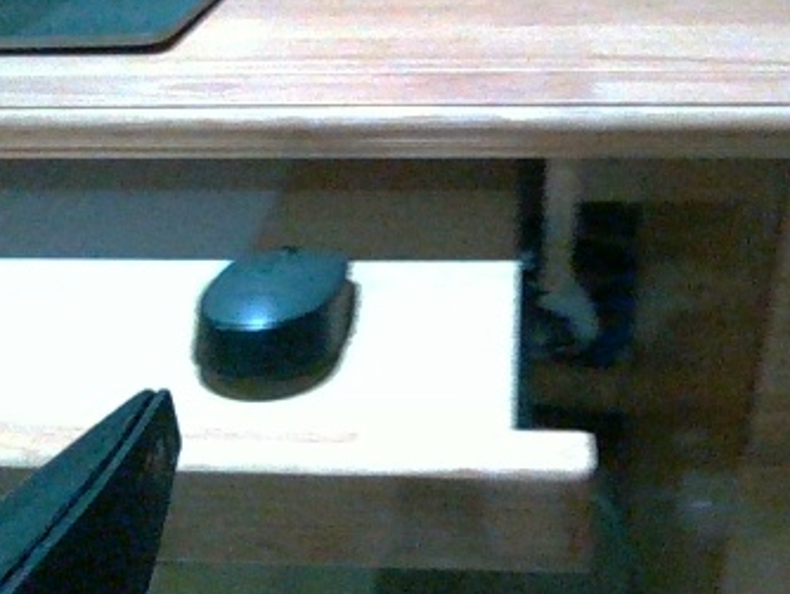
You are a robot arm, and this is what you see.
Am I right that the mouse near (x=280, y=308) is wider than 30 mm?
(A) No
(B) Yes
B

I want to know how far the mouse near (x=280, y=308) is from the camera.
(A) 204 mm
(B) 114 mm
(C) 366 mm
C

